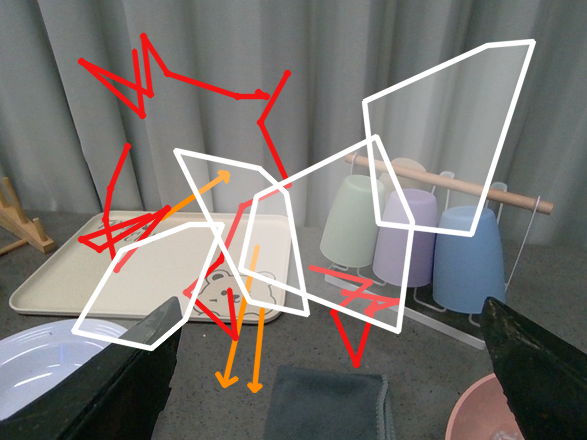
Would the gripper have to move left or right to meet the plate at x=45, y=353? Left.
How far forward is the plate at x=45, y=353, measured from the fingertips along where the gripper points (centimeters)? 20.3 cm.
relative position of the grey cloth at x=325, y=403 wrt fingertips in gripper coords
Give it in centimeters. 2.4 cm to the right; 27.1 cm down; 15.1 cm forward.
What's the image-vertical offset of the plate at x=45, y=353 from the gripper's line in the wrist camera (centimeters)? 26.0 cm down.
